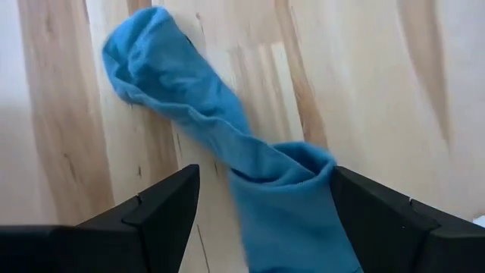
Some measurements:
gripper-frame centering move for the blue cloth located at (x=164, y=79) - 6.2 cm left and 3.8 cm up
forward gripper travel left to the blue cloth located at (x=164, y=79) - 6.4 cm
